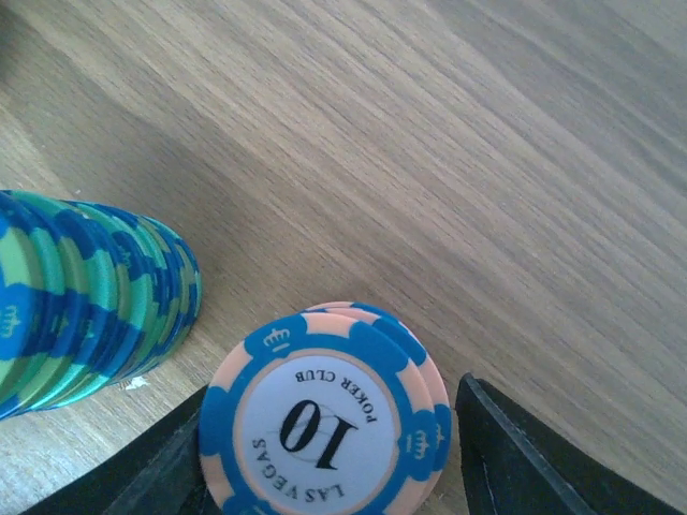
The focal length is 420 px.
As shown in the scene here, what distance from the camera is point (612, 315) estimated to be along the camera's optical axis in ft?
0.348

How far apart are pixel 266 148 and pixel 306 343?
0.201 feet

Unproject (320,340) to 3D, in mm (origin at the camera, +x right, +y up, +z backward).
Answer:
(-4, -14, -71)

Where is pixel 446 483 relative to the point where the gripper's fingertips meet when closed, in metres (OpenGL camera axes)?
(0.024, -0.021, -0.005)

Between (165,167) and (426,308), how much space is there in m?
0.077

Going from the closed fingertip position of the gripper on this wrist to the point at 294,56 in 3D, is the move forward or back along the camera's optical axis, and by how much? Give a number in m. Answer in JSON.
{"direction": "forward", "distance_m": 0.019}

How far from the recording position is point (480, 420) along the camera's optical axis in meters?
0.080

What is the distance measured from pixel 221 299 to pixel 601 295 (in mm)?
97

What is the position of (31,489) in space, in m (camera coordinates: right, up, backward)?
(-0.075, -0.055, -0.100)

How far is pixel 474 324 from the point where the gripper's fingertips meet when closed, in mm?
37

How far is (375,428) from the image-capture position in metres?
0.069

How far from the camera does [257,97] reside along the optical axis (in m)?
0.113

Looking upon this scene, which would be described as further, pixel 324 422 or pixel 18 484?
pixel 18 484

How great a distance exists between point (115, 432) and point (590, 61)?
0.158 m

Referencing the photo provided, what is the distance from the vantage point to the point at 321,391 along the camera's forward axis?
70 mm

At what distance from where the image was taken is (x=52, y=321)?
0.214 ft

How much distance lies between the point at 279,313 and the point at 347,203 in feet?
0.109

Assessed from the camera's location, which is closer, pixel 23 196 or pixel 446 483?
pixel 23 196

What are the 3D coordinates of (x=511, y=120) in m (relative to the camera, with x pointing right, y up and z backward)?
(0.045, 0.037, -0.113)

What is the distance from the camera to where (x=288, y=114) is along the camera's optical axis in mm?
112

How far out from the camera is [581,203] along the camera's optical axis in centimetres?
11.0

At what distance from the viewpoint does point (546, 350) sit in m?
0.105

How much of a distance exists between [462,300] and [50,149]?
115 millimetres

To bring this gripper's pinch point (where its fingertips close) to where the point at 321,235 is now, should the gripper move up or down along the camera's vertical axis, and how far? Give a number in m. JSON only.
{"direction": "up", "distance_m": 0.039}

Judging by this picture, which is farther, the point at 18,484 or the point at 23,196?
the point at 18,484
